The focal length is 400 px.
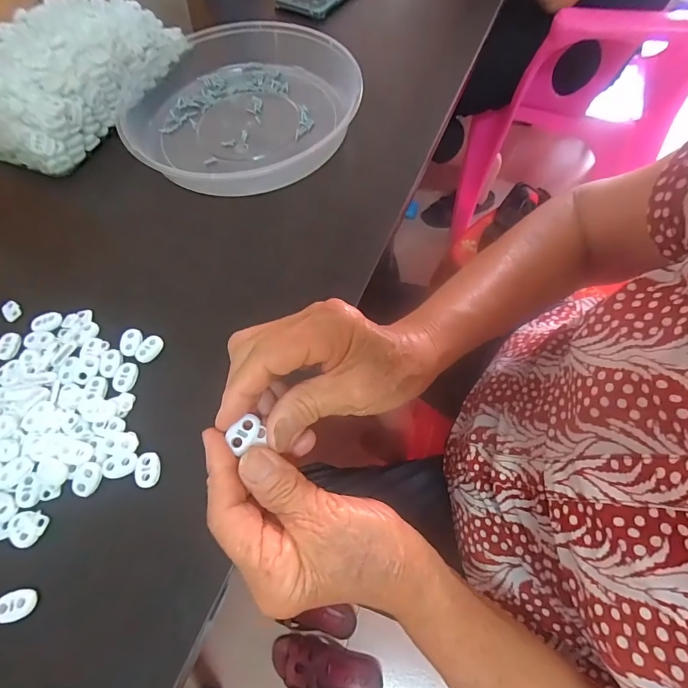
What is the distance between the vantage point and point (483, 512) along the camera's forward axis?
1.059 feet

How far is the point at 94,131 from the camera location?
0.422 m

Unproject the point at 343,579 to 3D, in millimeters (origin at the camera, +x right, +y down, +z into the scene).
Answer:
(0, 109, 184)

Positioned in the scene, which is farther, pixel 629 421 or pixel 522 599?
pixel 522 599

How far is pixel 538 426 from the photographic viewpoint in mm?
292

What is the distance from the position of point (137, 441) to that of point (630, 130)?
124.5cm

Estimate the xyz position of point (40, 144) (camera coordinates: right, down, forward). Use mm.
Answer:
(-287, -188, 388)

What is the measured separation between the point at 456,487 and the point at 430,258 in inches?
39.97

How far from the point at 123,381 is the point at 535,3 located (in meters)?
0.956

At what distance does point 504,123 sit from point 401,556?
1034 mm

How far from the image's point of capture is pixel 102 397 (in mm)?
292

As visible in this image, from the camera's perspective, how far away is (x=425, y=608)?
19.9 centimetres

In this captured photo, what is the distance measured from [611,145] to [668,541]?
1.217 m

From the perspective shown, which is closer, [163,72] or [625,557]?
[625,557]

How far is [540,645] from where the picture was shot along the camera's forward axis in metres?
0.232

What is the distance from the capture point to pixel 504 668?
20.7 centimetres

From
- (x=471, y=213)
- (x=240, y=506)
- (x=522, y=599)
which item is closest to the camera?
(x=240, y=506)

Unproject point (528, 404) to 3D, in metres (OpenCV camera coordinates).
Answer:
(0.146, 0.048, 0.317)

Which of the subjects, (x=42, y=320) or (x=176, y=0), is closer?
(x=42, y=320)

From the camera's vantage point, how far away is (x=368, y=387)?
21.2 centimetres

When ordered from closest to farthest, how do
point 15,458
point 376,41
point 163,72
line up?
point 15,458 < point 163,72 < point 376,41

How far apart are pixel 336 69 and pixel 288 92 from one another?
0.057 m

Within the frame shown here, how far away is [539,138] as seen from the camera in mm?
1319
